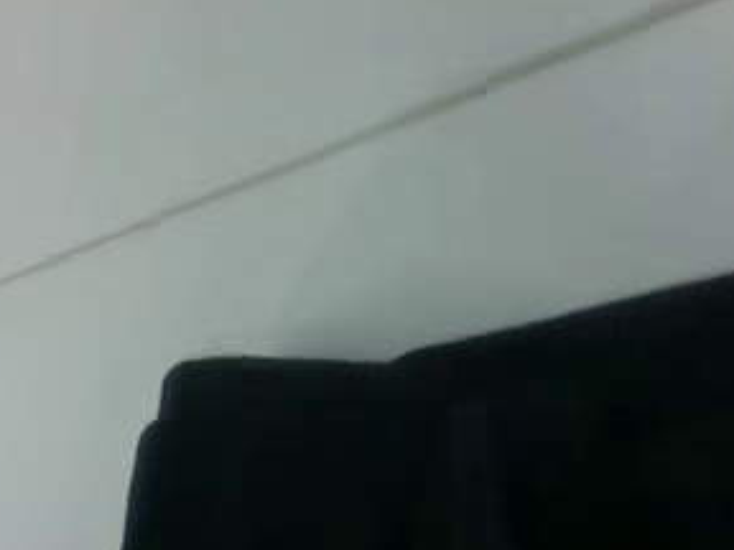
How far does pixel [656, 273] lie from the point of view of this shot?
Approximately 0.300 meters
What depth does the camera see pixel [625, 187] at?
Approximately 0.314 meters
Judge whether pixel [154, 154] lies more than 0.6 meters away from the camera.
No
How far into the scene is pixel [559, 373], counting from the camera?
Approximately 0.297 meters
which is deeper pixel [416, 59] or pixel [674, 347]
Pixel [416, 59]
